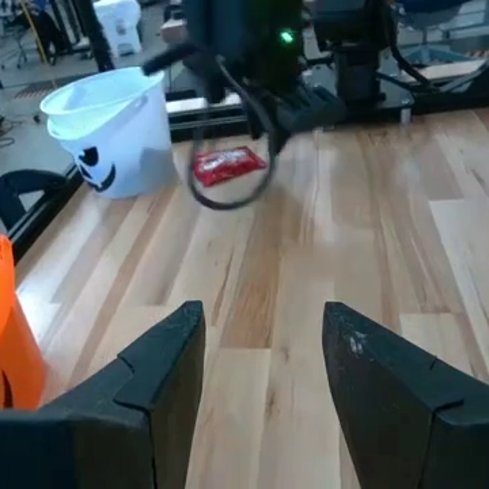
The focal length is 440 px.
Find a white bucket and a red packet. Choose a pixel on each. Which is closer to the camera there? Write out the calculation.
White bucket: at (106, 113), depth ≈ 45.6 cm
Red packet: at (220, 165), depth ≈ 52.9 cm
Comparison: 45.6 < 52.9
Answer: white bucket
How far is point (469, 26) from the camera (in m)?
3.176
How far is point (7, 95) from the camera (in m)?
4.744
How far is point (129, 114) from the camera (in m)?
0.465
